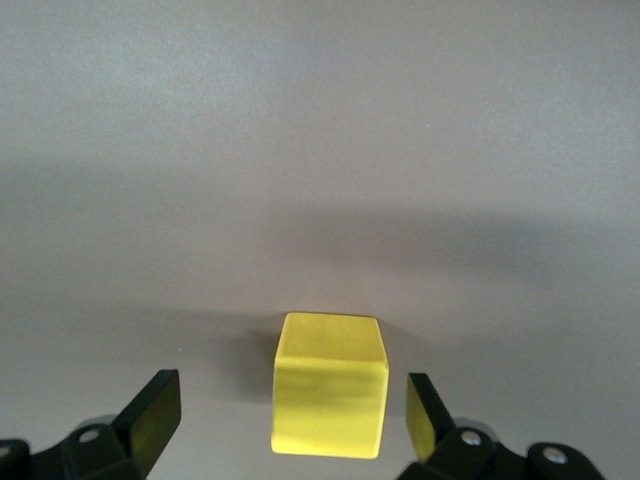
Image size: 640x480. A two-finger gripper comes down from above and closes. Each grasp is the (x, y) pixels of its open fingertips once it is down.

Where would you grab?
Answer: [[257, 367], [398, 378]]

